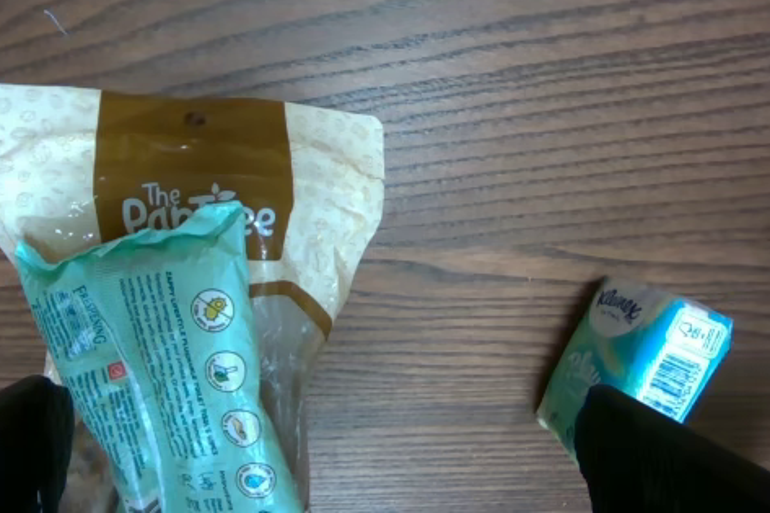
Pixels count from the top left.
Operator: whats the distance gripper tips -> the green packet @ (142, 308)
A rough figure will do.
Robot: 82 mm in a straight line.
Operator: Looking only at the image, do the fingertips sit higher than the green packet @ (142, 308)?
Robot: No.
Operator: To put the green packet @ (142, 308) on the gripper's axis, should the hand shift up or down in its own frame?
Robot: In the gripper's own frame, the vertical direction toward the green packet @ (142, 308) is down.
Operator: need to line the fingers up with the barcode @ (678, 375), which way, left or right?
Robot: For the barcode @ (678, 375), it's right.
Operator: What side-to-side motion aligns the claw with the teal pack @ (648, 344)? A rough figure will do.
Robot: Roughly 122 mm to the right for the teal pack @ (648, 344).
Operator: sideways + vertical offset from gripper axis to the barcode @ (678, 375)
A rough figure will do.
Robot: In the tool frame, pointing the fingers straight at the barcode @ (678, 375) calls for a shift of 131 mm to the right and 62 mm down.
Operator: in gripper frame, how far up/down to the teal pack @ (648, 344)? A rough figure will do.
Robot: The TCP, moving up or down in gripper coordinates to center on the teal pack @ (648, 344), needs to go 54 mm down.
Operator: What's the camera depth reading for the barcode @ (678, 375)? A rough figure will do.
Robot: 190 mm or so.
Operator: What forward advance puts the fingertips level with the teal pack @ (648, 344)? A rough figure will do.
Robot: 84 mm from the fingertips.
